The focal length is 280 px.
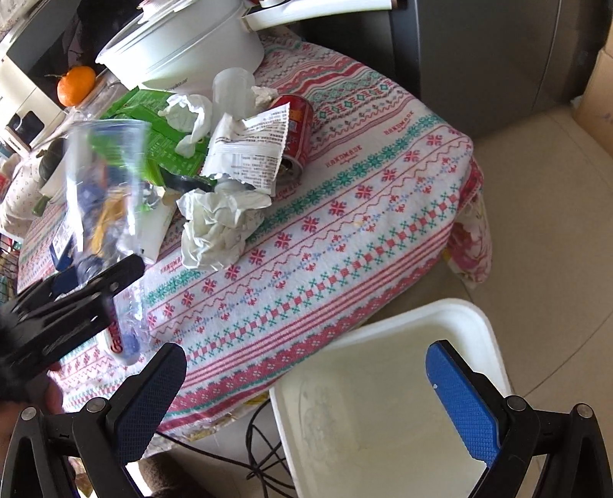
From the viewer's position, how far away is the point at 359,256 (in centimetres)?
23.1

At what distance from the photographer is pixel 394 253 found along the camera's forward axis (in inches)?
8.91

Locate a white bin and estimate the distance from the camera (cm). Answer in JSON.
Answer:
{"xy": [383, 402], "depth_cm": 37.0}

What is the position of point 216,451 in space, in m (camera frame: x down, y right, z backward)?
(0.421, -0.197, -0.496)

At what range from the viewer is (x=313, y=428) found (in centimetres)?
29.8

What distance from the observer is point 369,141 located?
0.890 feet

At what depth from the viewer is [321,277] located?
237mm

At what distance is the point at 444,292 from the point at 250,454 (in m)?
0.505

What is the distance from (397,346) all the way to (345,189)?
20.3 centimetres

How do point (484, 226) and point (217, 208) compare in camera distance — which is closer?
point (217, 208)

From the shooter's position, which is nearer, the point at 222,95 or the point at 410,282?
the point at 410,282

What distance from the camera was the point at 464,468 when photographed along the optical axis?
0.785 feet

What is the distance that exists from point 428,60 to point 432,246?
316 millimetres

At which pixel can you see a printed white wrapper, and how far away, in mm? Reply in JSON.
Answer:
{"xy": [249, 153], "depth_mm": 225}

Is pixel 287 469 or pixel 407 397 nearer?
pixel 407 397

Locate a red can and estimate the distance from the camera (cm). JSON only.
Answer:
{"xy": [299, 134], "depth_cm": 25.1}

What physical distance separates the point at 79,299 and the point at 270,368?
0.166 m

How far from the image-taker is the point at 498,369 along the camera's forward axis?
0.697 feet

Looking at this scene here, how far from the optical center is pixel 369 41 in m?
0.414

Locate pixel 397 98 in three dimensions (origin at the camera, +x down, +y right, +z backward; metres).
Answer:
(-0.182, 0.103, -0.278)
